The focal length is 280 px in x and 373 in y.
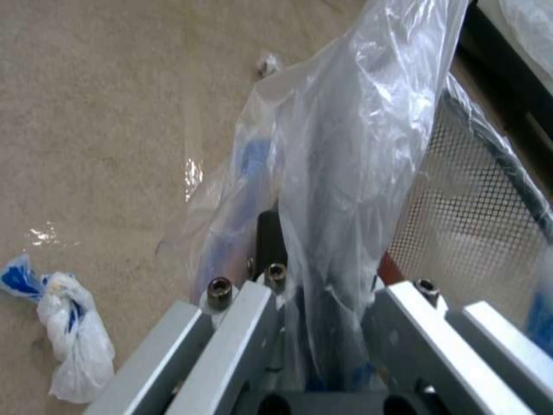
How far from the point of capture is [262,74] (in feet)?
3.050

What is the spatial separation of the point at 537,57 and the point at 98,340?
313.4cm

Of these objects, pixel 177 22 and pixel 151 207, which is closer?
pixel 151 207

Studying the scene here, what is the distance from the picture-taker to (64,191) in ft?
1.606

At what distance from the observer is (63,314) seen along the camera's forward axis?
38.1 centimetres

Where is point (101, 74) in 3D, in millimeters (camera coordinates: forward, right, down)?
(640, -404, -228)

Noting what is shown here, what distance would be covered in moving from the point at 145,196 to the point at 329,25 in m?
1.276

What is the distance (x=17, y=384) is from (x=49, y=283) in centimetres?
9.8

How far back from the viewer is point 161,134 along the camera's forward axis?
2.116ft

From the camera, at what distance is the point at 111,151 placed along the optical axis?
568 mm

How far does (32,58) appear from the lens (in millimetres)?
574

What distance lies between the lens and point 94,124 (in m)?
0.575

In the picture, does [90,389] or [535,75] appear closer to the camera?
[90,389]

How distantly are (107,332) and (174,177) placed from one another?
26.7 centimetres

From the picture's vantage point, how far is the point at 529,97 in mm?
2259

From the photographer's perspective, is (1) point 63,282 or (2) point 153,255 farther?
(2) point 153,255

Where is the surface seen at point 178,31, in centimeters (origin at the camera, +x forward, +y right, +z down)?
(84.7, -29.7, -39.9)
